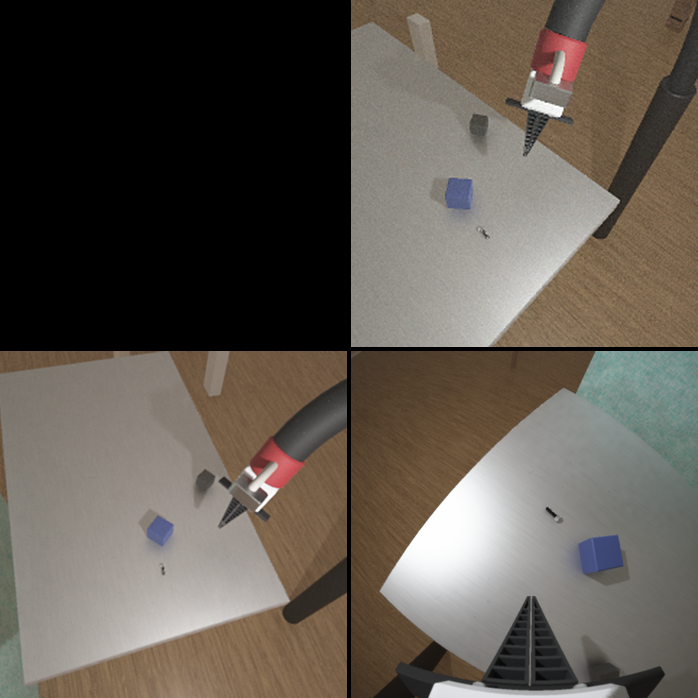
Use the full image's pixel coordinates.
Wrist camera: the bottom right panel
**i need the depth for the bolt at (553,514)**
263 millimeters

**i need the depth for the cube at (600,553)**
219 millimeters

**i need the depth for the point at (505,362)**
1602 millimeters

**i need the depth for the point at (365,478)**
1038 millimeters

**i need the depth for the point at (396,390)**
1307 millimeters

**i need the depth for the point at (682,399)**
324 millimeters

